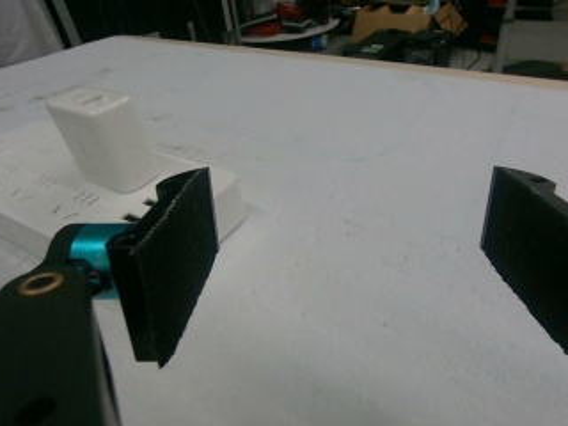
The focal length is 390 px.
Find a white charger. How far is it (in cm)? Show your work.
Position in the image: (93, 112)
Endpoints: (82, 90), (132, 190)
Size in the image = √((132 - 82)² + (190 - 90)²) = 112 px
True size ≈ 5.9 cm
Depth = focal length · true size / size in the image = 390 · 5.9 / 112 = 20.5 cm
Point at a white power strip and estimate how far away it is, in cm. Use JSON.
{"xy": [16, 190], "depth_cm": 22.9}
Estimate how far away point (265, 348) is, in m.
0.167
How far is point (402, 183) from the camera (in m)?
0.258
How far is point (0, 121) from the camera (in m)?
0.393
